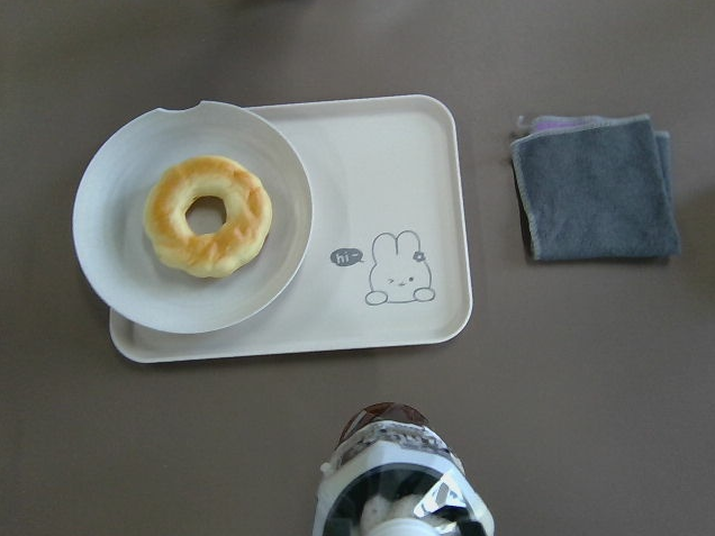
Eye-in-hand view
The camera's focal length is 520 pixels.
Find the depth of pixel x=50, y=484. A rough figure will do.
Depth: 43 cm.
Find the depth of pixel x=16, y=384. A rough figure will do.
Depth: 45 cm.
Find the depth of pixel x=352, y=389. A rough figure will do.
Depth: 44 cm.
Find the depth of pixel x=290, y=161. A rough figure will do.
Depth: 45 cm.
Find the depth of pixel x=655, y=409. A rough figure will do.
Depth: 43 cm.
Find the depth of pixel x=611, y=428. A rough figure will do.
Depth: 42 cm.
